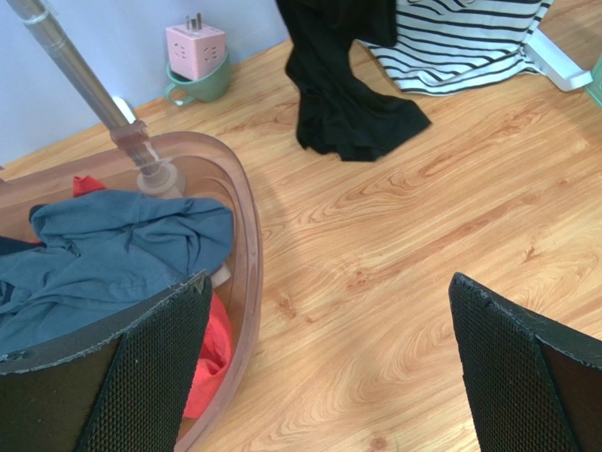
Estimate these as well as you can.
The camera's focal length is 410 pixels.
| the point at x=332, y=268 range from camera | 0.479 meters |
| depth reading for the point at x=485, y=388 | 0.109 meters |
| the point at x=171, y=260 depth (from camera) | 0.460 meters |
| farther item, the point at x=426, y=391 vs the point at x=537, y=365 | the point at x=426, y=391 |
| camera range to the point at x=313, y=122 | 0.551 meters |
